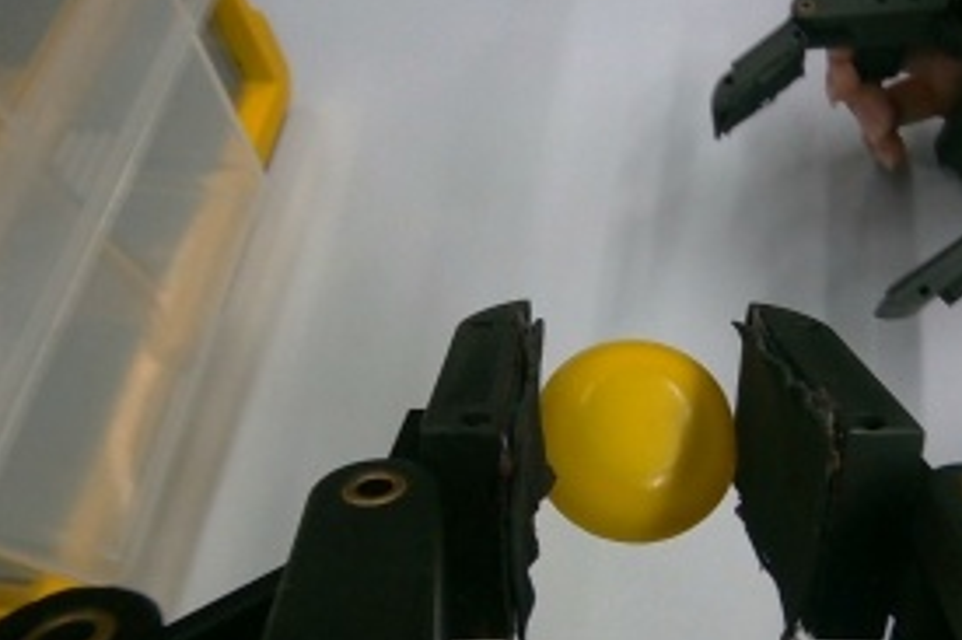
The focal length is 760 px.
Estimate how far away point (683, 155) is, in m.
0.360
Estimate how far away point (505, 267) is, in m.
0.337
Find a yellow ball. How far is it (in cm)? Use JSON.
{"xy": [638, 445], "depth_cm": 9.1}
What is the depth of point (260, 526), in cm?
28.8
